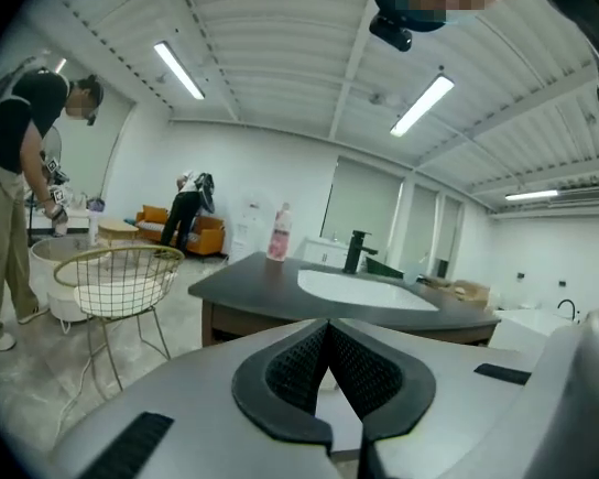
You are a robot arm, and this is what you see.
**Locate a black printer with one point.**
Not in frame

**Given pixel (x=264, y=294) and pixel (x=443, y=220), return the one closer to the camera.**
Pixel (x=264, y=294)

**Give the pixel coordinates of a pink bottle.**
(x=280, y=231)

**Distance of pixel (x=275, y=256) from the lens? Write numbers in words.**
Twenty-three inches

